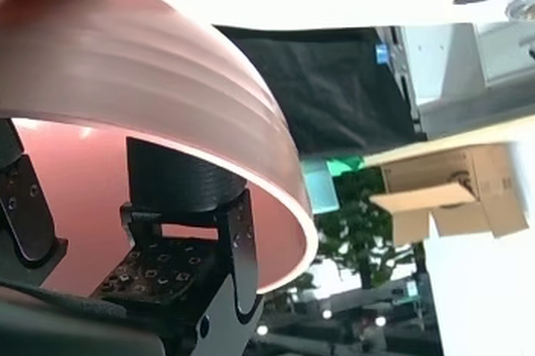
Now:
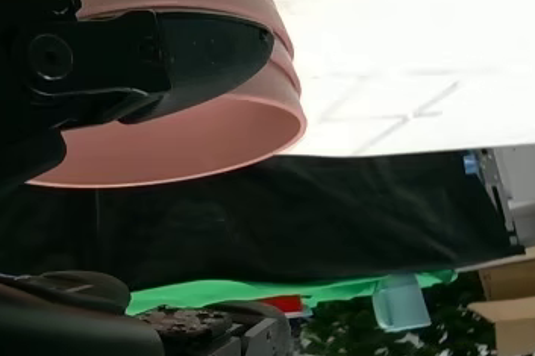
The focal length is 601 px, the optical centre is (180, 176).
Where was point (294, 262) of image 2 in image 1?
hidden
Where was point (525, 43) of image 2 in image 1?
out of view
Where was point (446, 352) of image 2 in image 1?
[346, 244]
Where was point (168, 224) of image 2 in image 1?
hidden
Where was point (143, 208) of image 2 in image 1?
hidden
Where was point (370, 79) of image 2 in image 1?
out of view
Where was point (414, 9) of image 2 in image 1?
out of view
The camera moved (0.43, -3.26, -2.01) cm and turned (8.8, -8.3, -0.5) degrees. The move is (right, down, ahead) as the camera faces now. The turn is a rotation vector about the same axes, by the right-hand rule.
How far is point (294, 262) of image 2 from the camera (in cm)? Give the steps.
Same point in image 1: hidden, so can't triangulate
Depth by eye ≈ 90.8 cm
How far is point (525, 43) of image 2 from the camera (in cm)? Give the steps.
Same point in image 1: out of view, so can't triangulate
Depth by eye ≈ 40.8 cm
